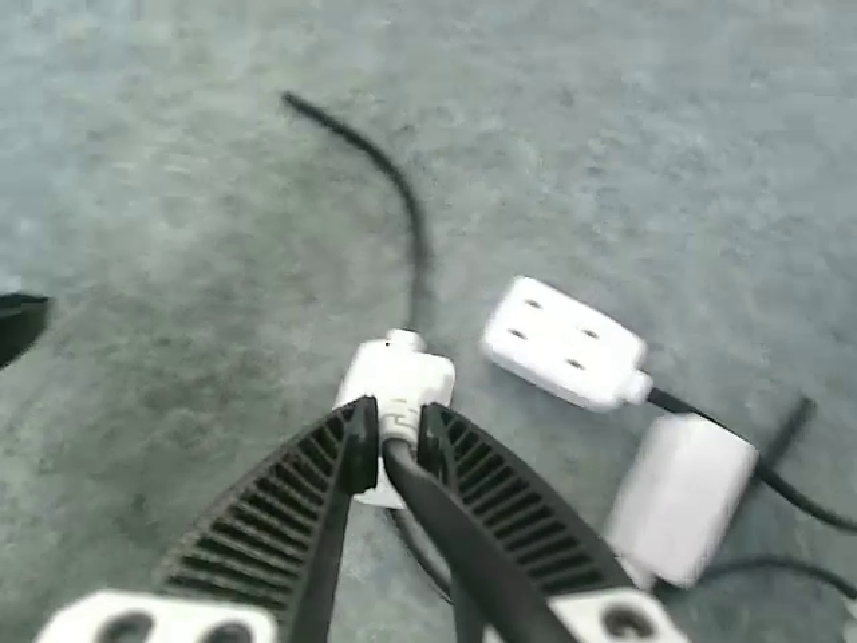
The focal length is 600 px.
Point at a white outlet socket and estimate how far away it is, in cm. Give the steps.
Location: (563, 342)
Edge pixels: (495, 311), (649, 391)
Span in pixels = √((649 − 495)² + (391 − 311)²) = 174 px
Real span ≈ 6.0 cm
Depth = focal length × real span ÷ span in pixels = 600 × 6.0 ÷ 174 = 20.7 cm
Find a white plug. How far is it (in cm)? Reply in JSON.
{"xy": [398, 375], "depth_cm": 14.8}
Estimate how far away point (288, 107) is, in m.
0.248
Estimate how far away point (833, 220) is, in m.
0.239
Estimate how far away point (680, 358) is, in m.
0.222
